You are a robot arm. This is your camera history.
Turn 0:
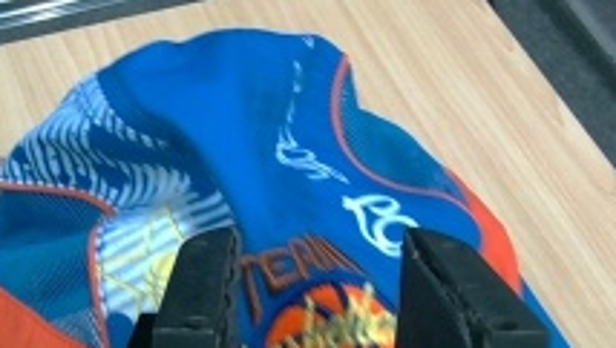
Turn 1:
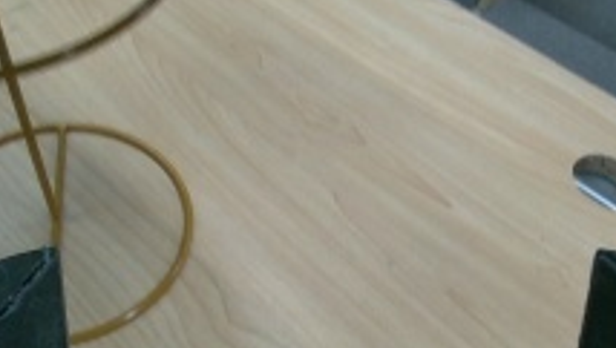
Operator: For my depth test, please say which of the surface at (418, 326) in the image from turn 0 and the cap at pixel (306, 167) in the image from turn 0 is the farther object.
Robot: cap at pixel (306, 167) in the image from turn 0
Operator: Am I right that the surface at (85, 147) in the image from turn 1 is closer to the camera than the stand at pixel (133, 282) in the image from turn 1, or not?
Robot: No
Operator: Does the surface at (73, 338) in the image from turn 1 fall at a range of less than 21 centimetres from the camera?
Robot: No
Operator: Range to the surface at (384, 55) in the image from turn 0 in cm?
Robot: 54.8
